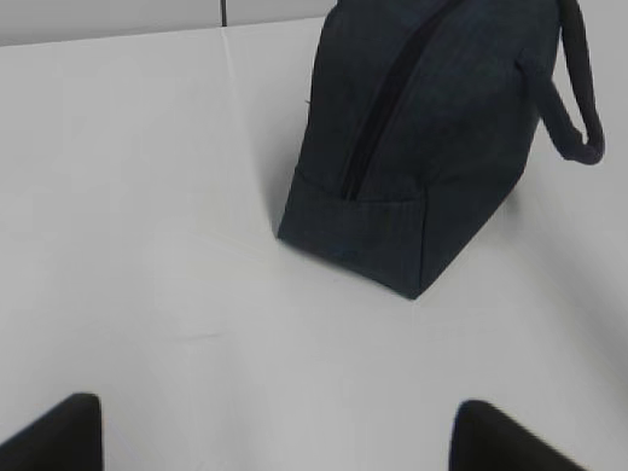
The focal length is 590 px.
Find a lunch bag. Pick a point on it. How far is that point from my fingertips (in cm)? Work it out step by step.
Where the fingertips would meet: at (279, 443), depth ≈ 12.0 cm
Lunch bag: at (423, 132), depth ≈ 34.9 cm
Ahead = object depth − fingertip depth = 34.9 − 12.0 = 22.9 cm
Right of the fingertips ≈ 8.9 cm
Down from the fingertips ≈ -11.5 cm
Distance = √(ahead² + right² + down²) = √(22.9² + 8.9² + (-11.5)²) = 27.1 cm
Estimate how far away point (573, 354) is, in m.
0.407
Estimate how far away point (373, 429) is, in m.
0.373
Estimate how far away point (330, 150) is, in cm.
37.9
